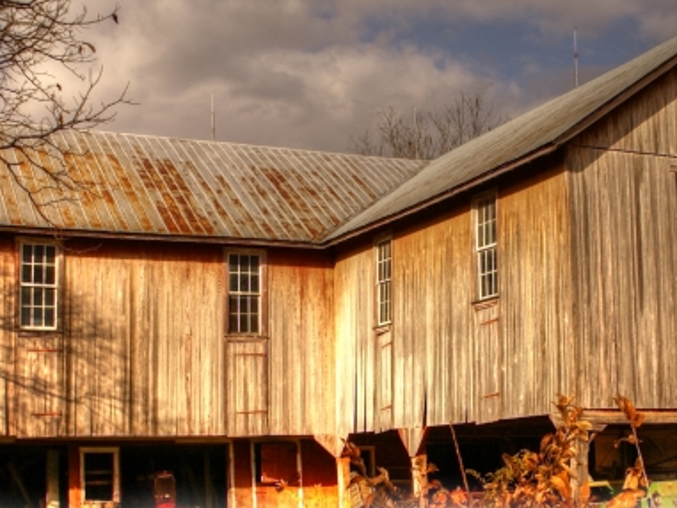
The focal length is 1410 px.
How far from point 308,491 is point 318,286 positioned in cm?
372

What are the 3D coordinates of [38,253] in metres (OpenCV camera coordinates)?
(-4.78, -0.01, 22.77)

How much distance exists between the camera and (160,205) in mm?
23964

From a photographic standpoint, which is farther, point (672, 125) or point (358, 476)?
point (672, 125)

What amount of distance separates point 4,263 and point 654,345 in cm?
1035

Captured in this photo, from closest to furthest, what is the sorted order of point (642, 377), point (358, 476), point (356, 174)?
point (358, 476)
point (642, 377)
point (356, 174)

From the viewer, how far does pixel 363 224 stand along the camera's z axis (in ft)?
74.2

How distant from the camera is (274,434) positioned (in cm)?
2382

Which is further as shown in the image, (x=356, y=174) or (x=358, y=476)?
(x=356, y=174)

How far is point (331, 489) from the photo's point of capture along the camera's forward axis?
2528 centimetres

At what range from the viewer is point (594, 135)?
18.4 m

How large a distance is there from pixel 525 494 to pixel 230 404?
1720 centimetres

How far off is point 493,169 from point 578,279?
6.71 feet

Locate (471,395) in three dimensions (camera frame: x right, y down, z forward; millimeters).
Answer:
(1882, 1993, 19795)

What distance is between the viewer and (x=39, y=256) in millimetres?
22773

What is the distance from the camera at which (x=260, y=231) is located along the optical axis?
23.9 meters

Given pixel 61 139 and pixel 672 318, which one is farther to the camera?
pixel 61 139

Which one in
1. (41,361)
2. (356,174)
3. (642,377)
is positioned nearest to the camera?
(642,377)

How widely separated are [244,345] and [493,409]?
5.81 meters

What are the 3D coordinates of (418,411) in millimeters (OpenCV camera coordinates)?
(1206, 2367, 21160)

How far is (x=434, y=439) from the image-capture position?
24652mm

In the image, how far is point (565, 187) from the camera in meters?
18.0

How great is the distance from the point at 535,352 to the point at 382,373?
14.9ft
